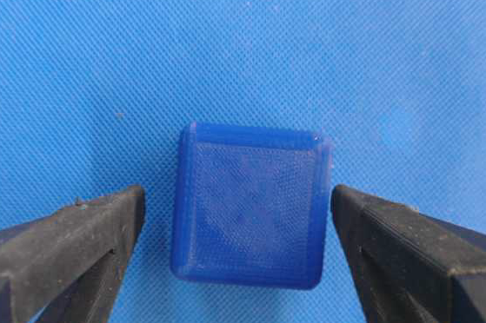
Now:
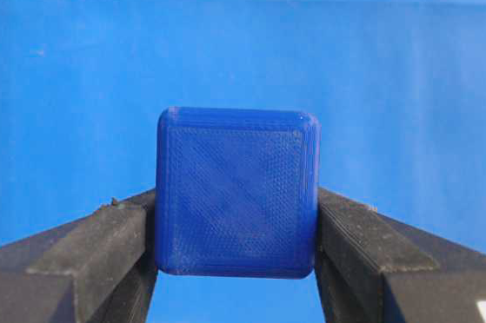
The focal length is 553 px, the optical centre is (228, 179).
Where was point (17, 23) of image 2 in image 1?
out of view
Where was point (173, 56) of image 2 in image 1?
out of view
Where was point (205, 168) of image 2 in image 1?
moved
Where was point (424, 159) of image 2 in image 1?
out of view
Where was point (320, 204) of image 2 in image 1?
on the gripper
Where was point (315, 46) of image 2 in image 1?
out of view
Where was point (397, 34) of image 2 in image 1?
out of view
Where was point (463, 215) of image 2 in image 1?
out of view
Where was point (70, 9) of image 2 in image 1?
out of view
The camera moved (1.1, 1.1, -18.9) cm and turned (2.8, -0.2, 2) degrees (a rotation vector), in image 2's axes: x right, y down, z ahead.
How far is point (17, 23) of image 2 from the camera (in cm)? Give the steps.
Match in image 1: out of view, so can't triangulate
Depth by eye ≈ 38.9 cm
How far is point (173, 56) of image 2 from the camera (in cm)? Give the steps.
Match in image 1: out of view, so can't triangulate
Depth by eye ≈ 39.1 cm
